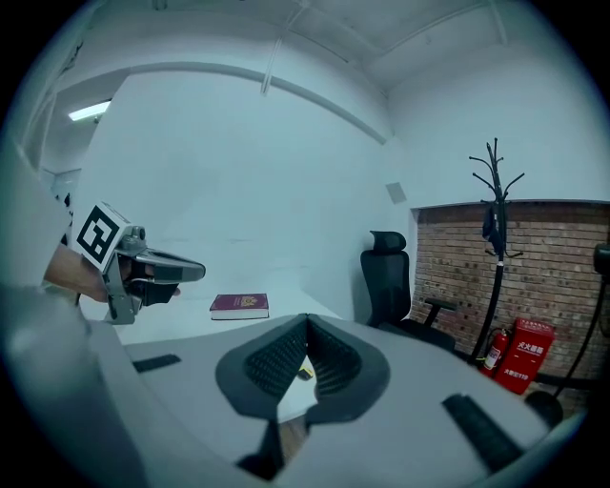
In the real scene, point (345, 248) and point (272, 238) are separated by 55.3 centimeters, point to point.
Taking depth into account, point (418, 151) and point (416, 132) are 24.9 centimeters apart.
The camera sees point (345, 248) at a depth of 104.8 centimeters.
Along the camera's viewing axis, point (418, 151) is 112.1 centimeters out.
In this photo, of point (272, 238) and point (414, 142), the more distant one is point (414, 142).
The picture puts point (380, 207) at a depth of 126.9 centimeters.
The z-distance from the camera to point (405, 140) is 122.6 centimeters.
